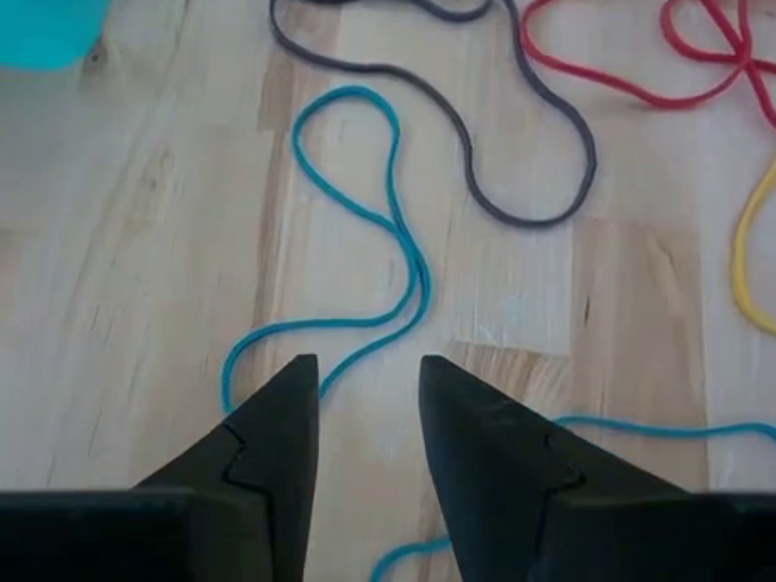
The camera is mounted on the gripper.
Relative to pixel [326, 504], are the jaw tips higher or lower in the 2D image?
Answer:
Higher
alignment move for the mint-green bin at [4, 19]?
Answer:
Left: 10.3 centimeters, up: 7.4 centimeters
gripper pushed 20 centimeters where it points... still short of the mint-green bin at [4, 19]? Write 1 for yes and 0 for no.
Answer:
0
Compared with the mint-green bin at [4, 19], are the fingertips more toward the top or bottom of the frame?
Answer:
Bottom
